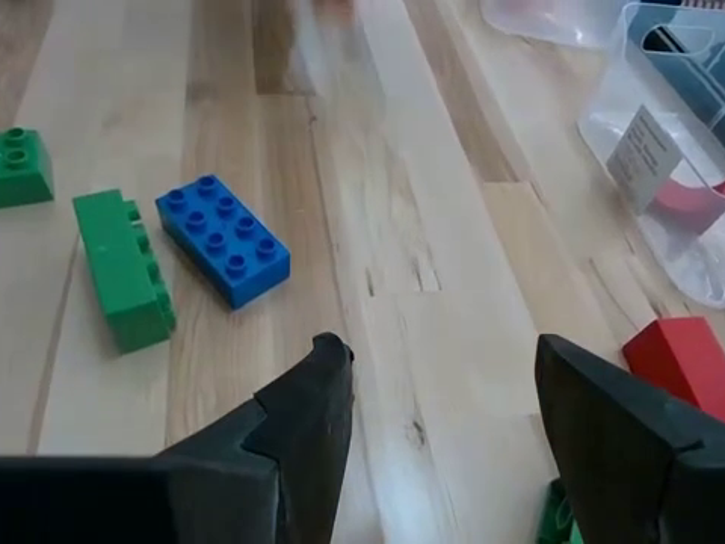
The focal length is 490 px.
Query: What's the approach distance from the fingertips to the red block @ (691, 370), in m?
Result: I'd say 0.095 m.
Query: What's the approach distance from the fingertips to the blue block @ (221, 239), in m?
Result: I'd say 0.121 m.
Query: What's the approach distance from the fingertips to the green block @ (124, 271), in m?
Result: I'd say 0.087 m.
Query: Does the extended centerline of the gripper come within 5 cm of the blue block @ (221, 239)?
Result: no
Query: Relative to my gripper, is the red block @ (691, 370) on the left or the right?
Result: I'd say right.
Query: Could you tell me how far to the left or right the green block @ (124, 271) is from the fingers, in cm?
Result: Roughly 12.0 cm to the left for the green block @ (124, 271).
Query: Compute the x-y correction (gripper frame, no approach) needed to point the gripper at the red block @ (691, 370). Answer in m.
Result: In gripper coordinates, pointing the fingers straight at the red block @ (691, 370) calls for a shift of 0.123 m to the right and 0.061 m down.
